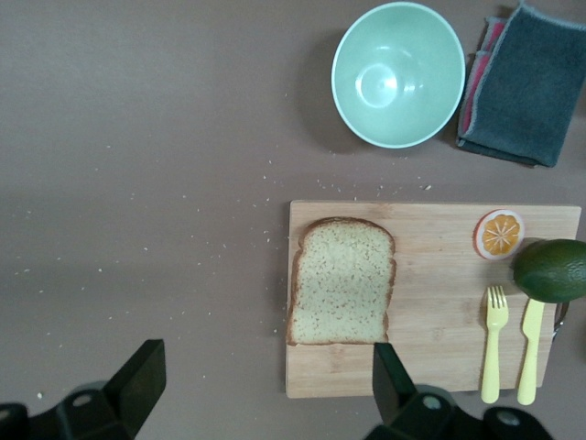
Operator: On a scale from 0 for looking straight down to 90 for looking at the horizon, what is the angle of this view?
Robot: 14 deg
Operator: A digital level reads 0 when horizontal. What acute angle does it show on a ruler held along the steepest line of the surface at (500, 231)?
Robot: 1 deg
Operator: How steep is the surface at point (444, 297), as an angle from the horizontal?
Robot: 2 deg
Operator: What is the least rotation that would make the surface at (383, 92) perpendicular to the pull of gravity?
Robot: 3 deg
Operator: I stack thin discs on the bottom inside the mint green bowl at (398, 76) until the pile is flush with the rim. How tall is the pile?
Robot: 0.041m
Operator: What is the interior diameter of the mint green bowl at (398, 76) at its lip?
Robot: 0.110m
